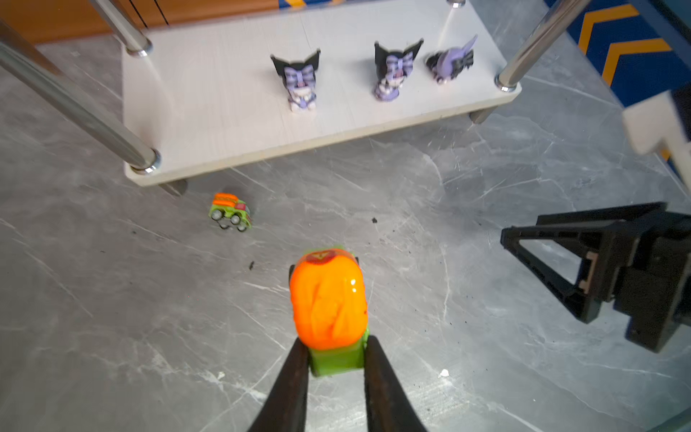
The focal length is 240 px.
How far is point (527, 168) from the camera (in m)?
0.370
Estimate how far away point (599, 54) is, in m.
0.497
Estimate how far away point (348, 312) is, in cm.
7.9
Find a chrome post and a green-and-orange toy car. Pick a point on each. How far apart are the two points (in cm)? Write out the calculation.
Chrome post: at (121, 141), depth ≈ 22.0 cm
Green-and-orange toy car: at (229, 212), depth ≈ 29.1 cm
Gap across the image ≈ 9.0 cm
Depth gap = 29.1 - 22.0 = 7.1 cm
Straight-line distance = √(gap across the image² + depth gap²) = √(9.0² + 7.1²) = 11.5 cm
